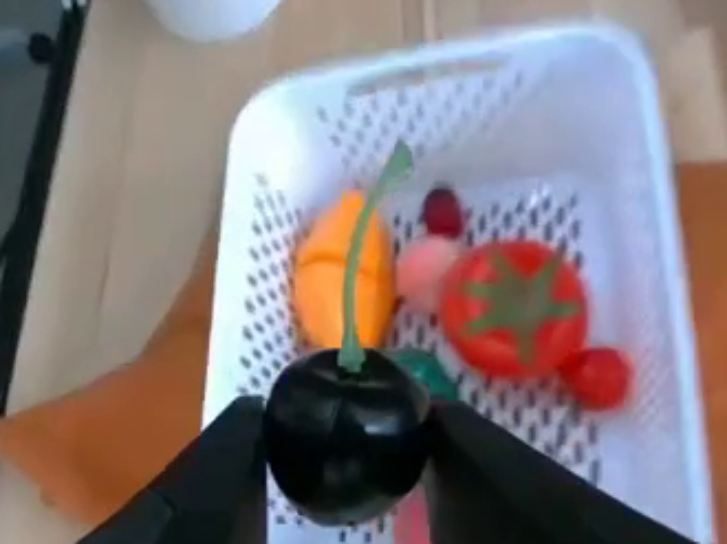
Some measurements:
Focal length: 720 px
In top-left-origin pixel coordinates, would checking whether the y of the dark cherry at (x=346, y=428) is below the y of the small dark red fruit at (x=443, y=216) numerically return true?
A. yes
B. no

B

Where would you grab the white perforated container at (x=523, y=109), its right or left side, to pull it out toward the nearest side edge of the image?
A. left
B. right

B

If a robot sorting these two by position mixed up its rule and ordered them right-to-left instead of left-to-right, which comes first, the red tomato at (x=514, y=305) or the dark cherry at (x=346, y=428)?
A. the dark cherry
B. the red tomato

B

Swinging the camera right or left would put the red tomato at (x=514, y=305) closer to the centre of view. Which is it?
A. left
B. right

B

